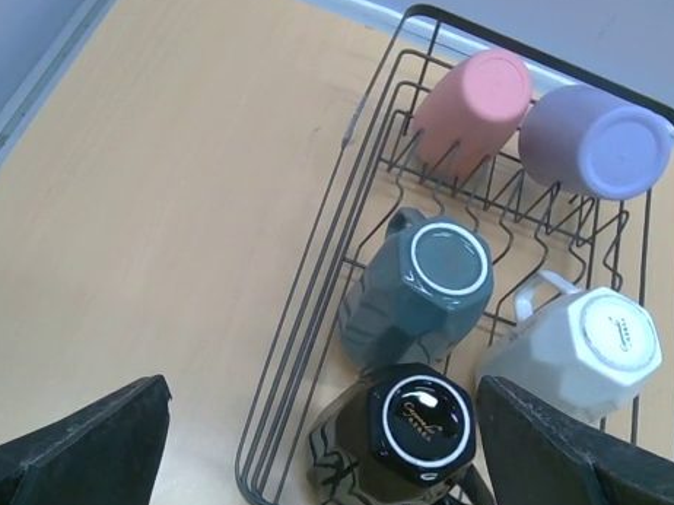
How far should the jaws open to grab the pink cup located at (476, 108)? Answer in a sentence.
I'd say 6.5 cm.

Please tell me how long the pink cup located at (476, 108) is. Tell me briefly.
Maybe 10.8 cm.

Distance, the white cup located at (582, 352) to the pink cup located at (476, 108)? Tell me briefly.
Around 18.4 cm.

